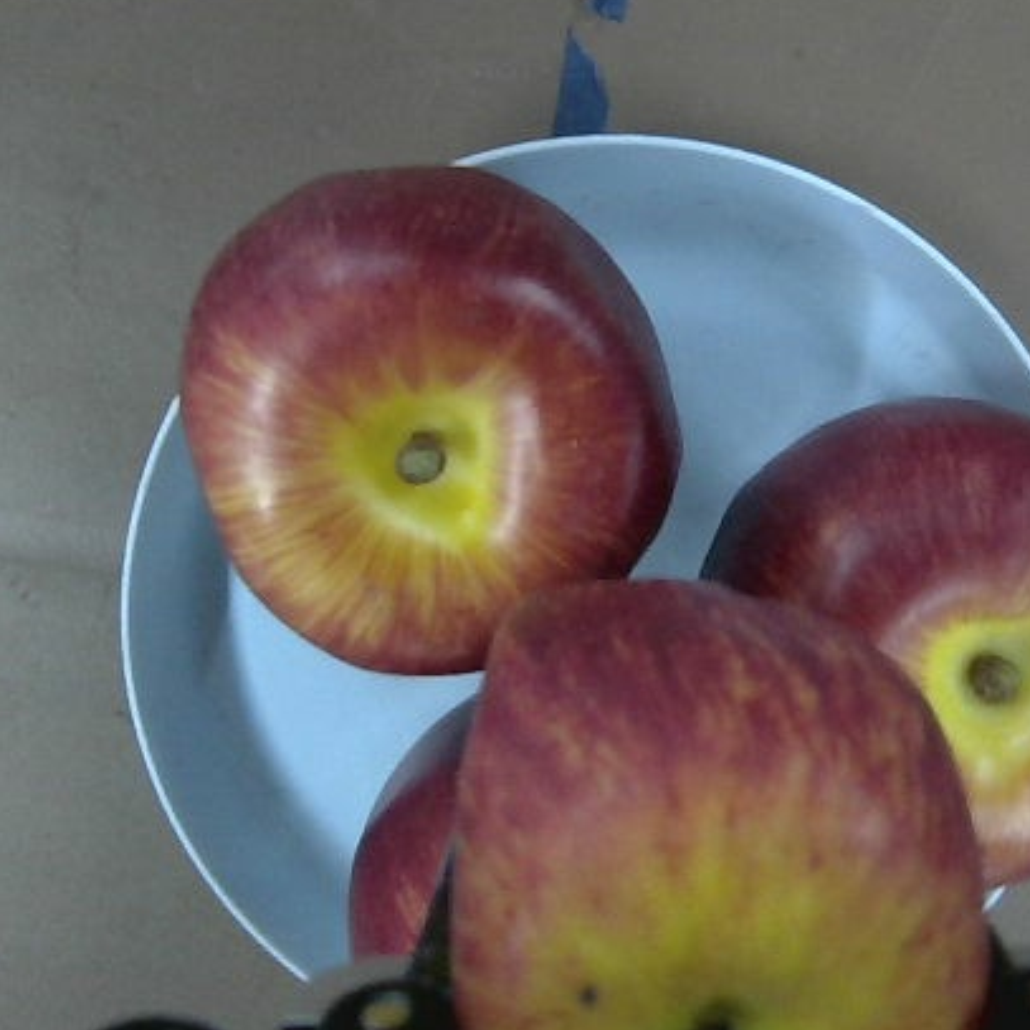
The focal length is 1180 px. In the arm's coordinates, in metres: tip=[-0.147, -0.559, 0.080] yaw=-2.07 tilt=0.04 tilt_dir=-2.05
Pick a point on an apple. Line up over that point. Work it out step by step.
Apple: pixel (431, 411)
Where the gripper would land: (648, 707)
Gap right in the picture: about -0.034 m
Gap up in the picture: about 0.067 m
Picture right, in the arm's axes = (cos(yaw), sin(yaw)) = (cos(-2.07), sin(-2.07)) = (-0.479, -0.878)
Picture up, in the arm's axes = (-sin(yaw), cos(yaw)) = (0.878, -0.479)
Move = gap right * picture right + gap up * picture up = -0.034 * (-0.479, -0.878) + 0.067 * (0.878, -0.479) = (0.075, -0.002) m
New position = tip + move = (-0.147, -0.559) + (0.075, -0.002) = (-0.072, -0.561) m
Distance to move = sqrt(0.075^2 + (-0.002)^2) = 0.075 m
Lined up to begin with (within 0.02 m)? 0.075 >= 0.02, so no
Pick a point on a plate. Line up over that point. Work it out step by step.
Plate: pixel (795, 302)
Where the gripper would land: (648, 707)
Gap right in the picture: about 0.029 m
Gap up in the picture: about 0.083 m
Picture right, in the arm's axes = (cos(yaw), sin(yaw)) = (cos(-2.07), sin(-2.07)) = (-0.479, -0.878)
Picture up, in the arm's axes = (-sin(yaw), cos(yaw)) = (0.878, -0.479)
Move = gap right * picture right + gap up * picture up = 0.029 * (-0.479, -0.878) + 0.083 * (0.878, -0.479) = (0.059, -0.065) m
New position = tip + move = (-0.147, -0.559) + (0.059, -0.065) = (-0.088, -0.624) m
Distance to move = sqrt(0.059^2 + (-0.065)^2) = 0.088 m
Lined up to begin with (within 0.02 m)? 0.088 >= 0.02, so no
